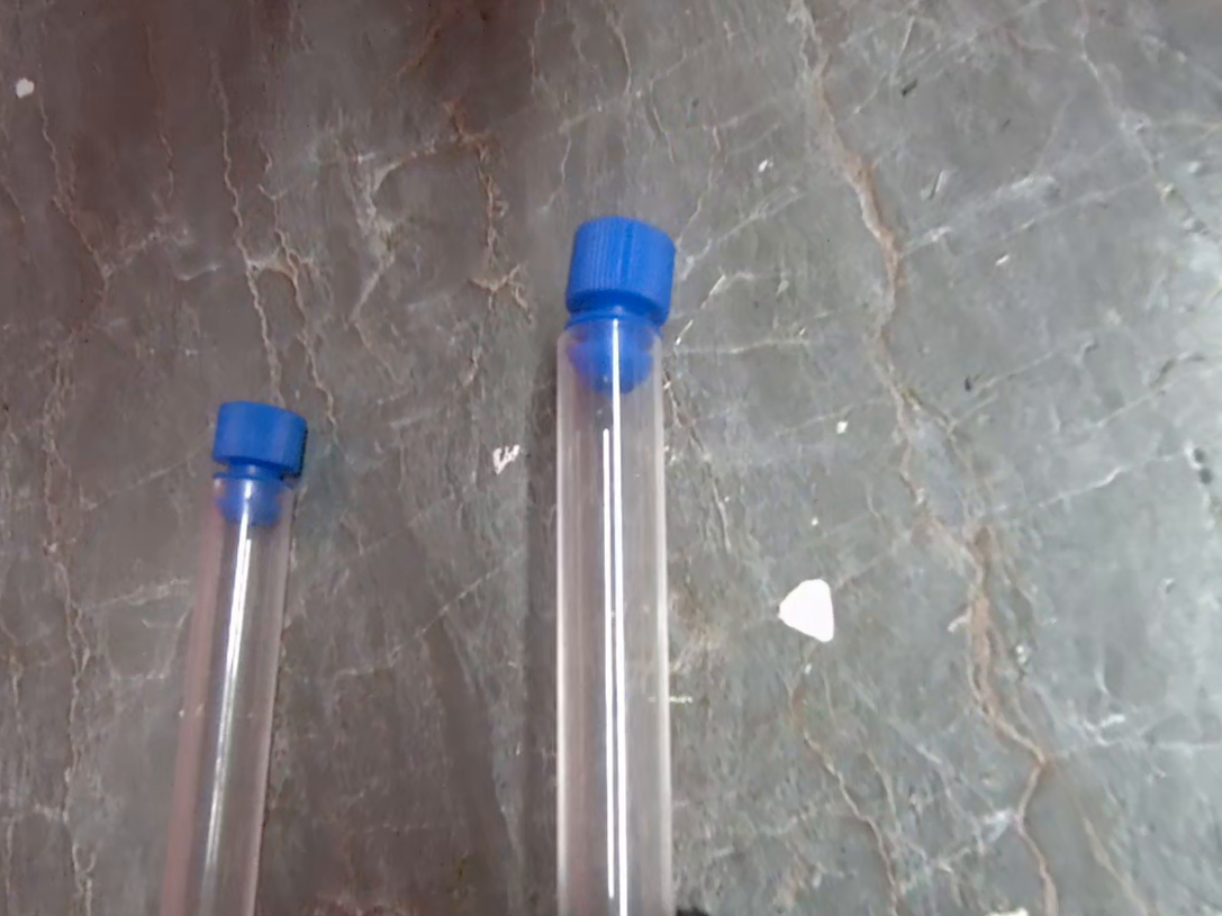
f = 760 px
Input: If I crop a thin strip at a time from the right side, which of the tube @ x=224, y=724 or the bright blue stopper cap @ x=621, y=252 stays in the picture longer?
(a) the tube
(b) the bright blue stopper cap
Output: (a) the tube
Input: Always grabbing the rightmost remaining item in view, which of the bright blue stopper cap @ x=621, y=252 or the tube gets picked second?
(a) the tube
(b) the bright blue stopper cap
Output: (a) the tube
